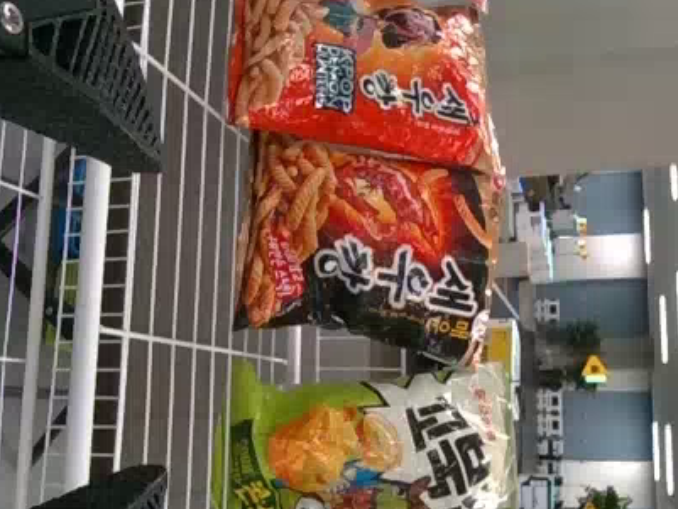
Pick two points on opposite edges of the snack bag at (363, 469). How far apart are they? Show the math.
Physical size: about 22.5 cm
Edges: (214, 479), (513, 461)
Size in pixels = sqrt((513 - 214)^2 + (479 - 461)^2) = 300 px
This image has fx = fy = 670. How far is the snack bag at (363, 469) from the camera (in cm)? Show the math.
Depth = focal length * physical size / size in pixels = 670 * 22.5 / 300 = 50.2 cm
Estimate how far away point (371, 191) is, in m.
0.502
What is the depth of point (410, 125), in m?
0.510
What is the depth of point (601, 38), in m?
1.601
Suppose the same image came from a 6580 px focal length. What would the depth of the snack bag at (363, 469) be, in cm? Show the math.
Depth = focal length * physical size / size in pixels = 6580 * 22.5 / 300 = 493.5 cm
